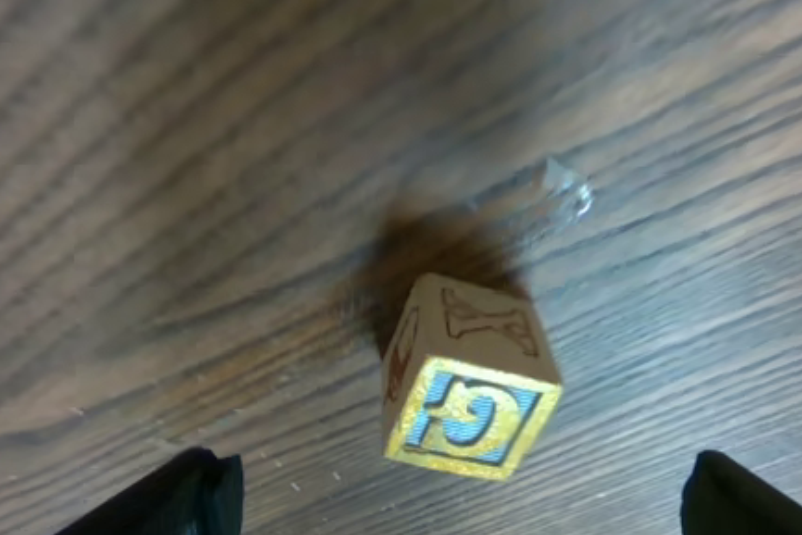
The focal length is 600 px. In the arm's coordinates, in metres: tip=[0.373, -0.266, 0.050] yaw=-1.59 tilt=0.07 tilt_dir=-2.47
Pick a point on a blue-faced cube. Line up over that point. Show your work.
Blue-faced cube: at (469, 371)
Going straight down, the gripper lands at: (431, 387)
Offset right in the image ~ 0.007 m
Offset up in the image ~ 0.003 m
Image right, in the arm's axes = (cos(yaw), sin(yaw)) = (cos(-1.59), sin(-1.59)) = (-0.019, -1.000)
Image up, in the arm's axes = (-sin(yaw), cos(yaw)) = (1.000, -0.019)
Move = offset right * image right + offset up * image up = 0.007 * (-0.019, -1.000) + 0.003 * (1.000, -0.019) = (0.003, -0.007) m
New position = tip + move = (0.373, -0.266) + (0.003, -0.007) = (0.376, -0.273) m
Length of the move = sqrt(0.003**2 + (-0.007)**2) = 0.008 m
Lined up to begin with (within 0.02 m)? 0.008 < 0.02, so yes
